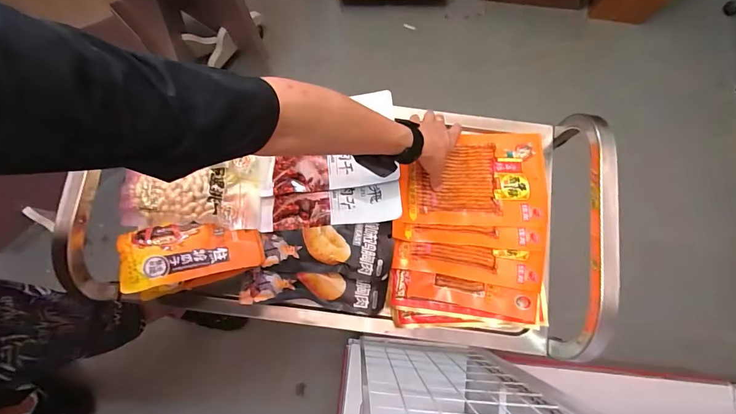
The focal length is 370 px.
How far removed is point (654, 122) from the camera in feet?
5.092

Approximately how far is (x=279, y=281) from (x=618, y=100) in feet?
5.418

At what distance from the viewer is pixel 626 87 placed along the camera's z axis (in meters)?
1.533

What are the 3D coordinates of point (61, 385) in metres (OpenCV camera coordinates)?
(-0.882, 0.514, 1.071)

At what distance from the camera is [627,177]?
1650 millimetres

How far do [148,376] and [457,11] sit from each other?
1.704 meters

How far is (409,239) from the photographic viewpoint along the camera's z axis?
0.608 meters

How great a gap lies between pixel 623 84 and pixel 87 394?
2.201m

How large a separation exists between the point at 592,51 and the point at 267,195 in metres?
1.528

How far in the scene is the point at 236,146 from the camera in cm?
29.7

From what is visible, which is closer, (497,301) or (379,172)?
(379,172)

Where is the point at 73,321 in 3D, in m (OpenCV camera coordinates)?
(-0.469, 0.182, 0.594)

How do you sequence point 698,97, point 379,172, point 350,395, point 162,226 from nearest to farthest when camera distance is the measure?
point 379,172 < point 162,226 < point 350,395 < point 698,97

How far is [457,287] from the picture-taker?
1.977ft

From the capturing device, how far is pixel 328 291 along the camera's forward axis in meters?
0.581

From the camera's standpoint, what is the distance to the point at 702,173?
1.459m

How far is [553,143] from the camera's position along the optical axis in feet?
2.202

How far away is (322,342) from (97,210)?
34.97 inches

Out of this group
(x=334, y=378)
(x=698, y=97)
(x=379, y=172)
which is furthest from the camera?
(x=698, y=97)

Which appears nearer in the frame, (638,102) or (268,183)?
(268,183)

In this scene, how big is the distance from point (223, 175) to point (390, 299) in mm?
349

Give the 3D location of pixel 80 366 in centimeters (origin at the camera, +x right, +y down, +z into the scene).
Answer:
(-85.3, 47.3, 110.5)
